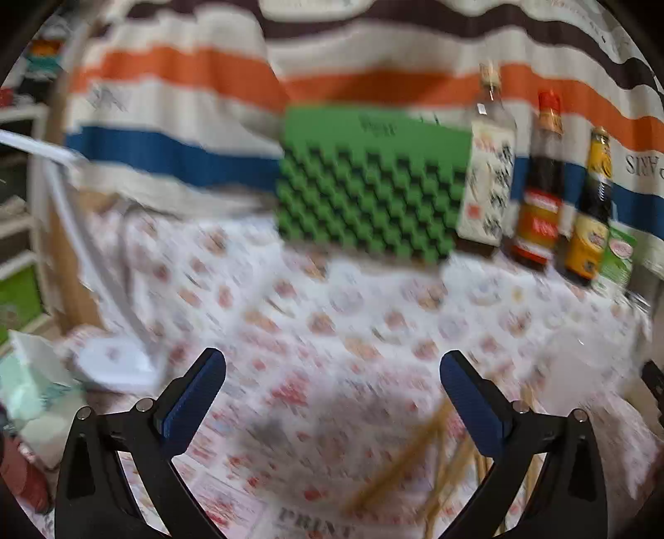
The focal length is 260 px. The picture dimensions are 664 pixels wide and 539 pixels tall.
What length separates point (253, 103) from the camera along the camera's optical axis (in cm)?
25.3

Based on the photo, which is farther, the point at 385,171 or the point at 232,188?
the point at 232,188

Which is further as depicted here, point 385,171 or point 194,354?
point 194,354

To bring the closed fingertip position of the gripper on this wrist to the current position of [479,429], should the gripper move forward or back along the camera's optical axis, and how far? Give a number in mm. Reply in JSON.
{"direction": "back", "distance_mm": 66}

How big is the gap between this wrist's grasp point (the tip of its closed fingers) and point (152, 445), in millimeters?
99

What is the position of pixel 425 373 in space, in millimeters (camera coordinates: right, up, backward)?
(118, -121, -287)

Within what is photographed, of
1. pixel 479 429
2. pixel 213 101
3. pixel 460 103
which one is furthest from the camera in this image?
pixel 460 103

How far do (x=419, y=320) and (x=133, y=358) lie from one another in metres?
0.33

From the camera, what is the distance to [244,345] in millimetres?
299

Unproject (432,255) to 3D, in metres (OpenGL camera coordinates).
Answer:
(0.097, 0.020, -0.229)

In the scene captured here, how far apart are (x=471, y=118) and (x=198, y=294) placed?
1.382 feet

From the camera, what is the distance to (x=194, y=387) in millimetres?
76

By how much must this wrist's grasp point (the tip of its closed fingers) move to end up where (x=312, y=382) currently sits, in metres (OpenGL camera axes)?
(-0.019, -0.079, -0.128)

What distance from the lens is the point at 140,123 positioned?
0.761 ft

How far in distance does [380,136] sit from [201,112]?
0.23 m

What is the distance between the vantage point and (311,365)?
11.28 inches

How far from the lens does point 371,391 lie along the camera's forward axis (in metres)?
0.26

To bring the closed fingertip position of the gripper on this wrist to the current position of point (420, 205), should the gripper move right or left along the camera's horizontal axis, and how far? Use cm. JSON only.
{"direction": "right", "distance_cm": 8.1}

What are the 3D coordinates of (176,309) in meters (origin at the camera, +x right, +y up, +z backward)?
(-0.245, -0.053, -0.351)

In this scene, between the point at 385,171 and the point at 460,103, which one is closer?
the point at 385,171

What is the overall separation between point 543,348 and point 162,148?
23.10 inches

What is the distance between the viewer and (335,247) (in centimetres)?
24.5

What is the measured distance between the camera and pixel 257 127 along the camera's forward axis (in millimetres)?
275

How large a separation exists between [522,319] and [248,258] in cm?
34.5

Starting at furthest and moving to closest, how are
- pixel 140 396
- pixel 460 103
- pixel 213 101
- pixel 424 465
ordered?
pixel 460 103, pixel 213 101, pixel 140 396, pixel 424 465

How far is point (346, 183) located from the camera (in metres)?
0.22

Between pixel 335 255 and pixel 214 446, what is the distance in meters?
0.22
